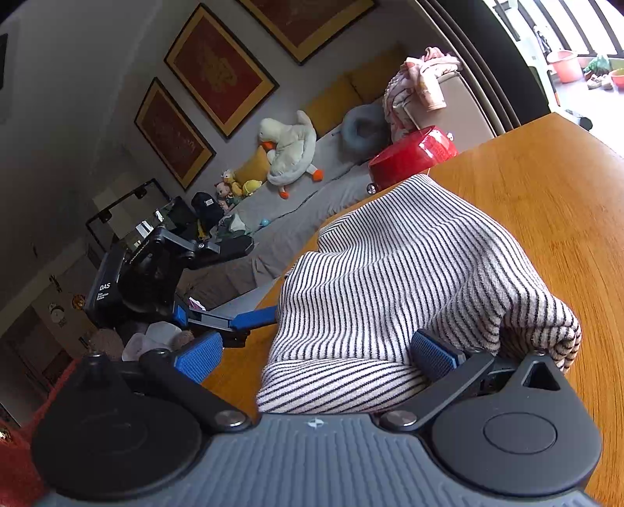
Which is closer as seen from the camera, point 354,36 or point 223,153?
point 354,36

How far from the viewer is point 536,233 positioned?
17.6cm

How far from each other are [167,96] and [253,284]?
202.8 cm

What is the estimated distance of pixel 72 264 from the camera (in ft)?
12.837

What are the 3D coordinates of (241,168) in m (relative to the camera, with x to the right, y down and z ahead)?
(-0.617, -0.799, 2.278)

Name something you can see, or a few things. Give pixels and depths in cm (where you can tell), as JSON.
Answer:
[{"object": "striped knit garment", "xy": [394, 281]}, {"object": "wooden counter", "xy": [546, 203], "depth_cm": 18.9}]

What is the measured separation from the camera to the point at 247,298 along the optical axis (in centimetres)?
103.6

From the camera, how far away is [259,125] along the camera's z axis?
2.017 metres

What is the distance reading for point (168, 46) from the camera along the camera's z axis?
1.805m

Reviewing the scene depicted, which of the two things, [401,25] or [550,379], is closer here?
[550,379]

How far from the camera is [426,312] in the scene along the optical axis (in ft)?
0.524

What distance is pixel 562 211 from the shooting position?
16.6cm

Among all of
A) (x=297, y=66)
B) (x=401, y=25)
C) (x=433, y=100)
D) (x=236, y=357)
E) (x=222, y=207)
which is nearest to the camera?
(x=236, y=357)

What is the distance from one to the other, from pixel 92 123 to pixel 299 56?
8.214 ft

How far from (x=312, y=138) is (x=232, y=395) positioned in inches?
67.70

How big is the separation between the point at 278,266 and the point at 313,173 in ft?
2.159

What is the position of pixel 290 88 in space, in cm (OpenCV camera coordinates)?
(-17.1, -121.4, 174.3)

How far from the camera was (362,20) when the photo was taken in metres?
1.274
